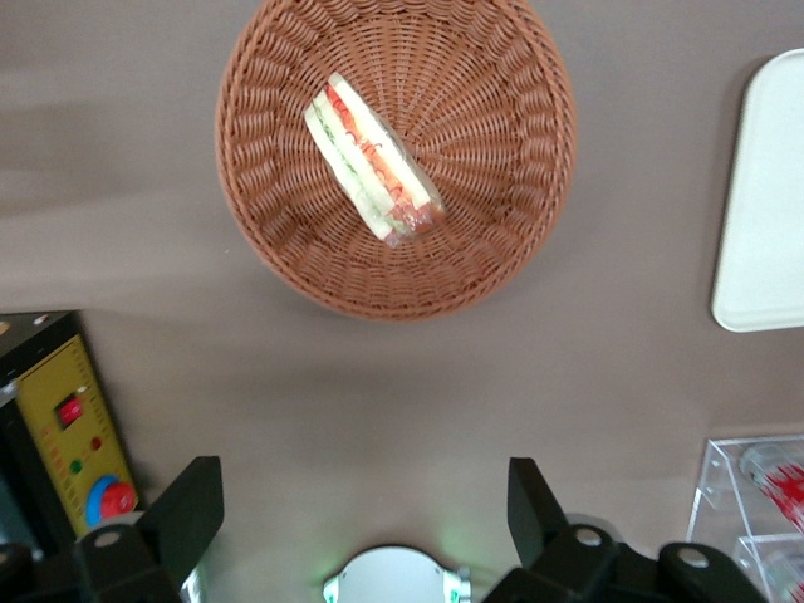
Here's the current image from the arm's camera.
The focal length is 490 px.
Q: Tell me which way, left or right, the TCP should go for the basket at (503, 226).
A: right
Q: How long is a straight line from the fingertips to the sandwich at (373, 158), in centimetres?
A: approximately 25.4 centimetres
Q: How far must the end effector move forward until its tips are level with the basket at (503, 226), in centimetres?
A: approximately 30.8 centimetres
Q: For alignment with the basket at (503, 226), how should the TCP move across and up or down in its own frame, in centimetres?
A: right: 10.5 centimetres, up: 7.8 centimetres
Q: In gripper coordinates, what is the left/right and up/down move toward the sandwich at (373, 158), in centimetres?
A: left: 1.0 centimetres, up: 12.8 centimetres
